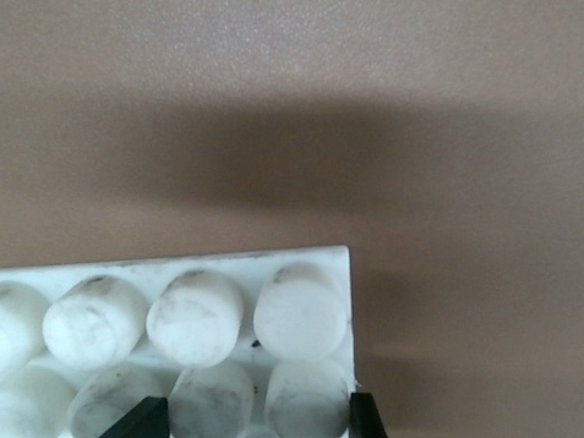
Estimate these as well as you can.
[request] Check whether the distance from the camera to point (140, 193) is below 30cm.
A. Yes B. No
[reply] A
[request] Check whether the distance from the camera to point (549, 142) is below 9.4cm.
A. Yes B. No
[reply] B
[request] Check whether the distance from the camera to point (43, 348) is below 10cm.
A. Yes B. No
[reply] B
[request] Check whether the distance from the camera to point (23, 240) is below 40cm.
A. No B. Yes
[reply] B
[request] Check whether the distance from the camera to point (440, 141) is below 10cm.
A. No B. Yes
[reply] A
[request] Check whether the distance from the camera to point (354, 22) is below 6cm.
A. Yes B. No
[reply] B
